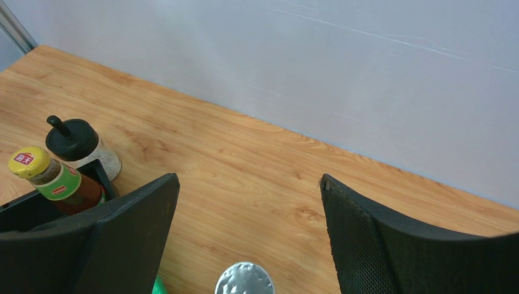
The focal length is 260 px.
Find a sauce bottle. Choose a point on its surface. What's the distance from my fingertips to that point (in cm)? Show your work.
Where the fingertips would meet: at (246, 179), depth ≈ 14.9 cm
Sauce bottle: at (74, 192), depth ≈ 31.1 cm
Ahead = object depth - fingertip depth = 31.1 - 14.9 = 16.2 cm
Right of the fingertips ≈ -21.1 cm
Down from the fingertips ≈ 3.7 cm
Distance = √(ahead² + right² + down²) = √(16.2² + (-21.1)² + 3.7²) = 26.9 cm
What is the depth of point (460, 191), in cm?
46.4
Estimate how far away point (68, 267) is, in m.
0.066
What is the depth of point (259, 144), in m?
0.509
